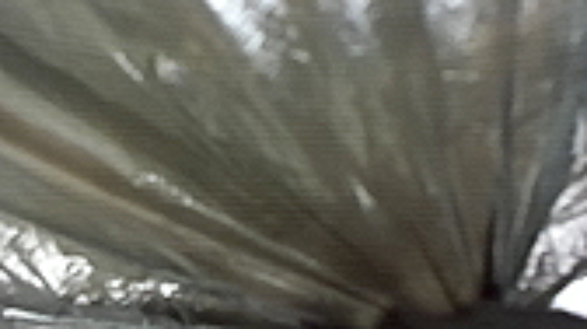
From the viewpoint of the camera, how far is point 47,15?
0.373 ft

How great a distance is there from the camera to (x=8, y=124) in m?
0.129

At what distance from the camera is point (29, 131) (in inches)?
5.14

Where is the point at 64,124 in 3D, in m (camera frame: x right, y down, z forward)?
(-0.094, -0.017, 0.129)

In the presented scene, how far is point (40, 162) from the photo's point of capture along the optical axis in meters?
0.138

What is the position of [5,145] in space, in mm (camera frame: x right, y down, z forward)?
(-120, -8, 132)

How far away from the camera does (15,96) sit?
124 millimetres

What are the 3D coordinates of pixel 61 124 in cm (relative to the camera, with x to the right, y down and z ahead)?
(-9.5, -1.7, 12.9)

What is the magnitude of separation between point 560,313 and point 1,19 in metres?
0.245

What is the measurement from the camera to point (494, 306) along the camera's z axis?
0.137 meters

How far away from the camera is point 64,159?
0.137 m

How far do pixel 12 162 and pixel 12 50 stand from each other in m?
0.049

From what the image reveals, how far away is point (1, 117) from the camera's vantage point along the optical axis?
0.128 meters

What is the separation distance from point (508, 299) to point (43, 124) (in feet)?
0.708

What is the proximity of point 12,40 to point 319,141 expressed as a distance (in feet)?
0.397

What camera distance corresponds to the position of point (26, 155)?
5.36 inches
